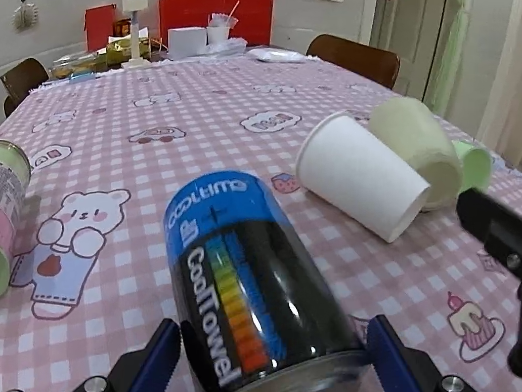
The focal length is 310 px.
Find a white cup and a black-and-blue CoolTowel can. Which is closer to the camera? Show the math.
White cup: at (341, 163), depth ≈ 21.0 cm
Black-and-blue CoolTowel can: at (273, 350), depth ≈ 8.6 cm
Comparison: 8.6 < 21.0
Answer: black-and-blue CoolTowel can
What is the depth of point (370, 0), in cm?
120.9
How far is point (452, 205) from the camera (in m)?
0.278
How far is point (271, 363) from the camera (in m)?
0.084
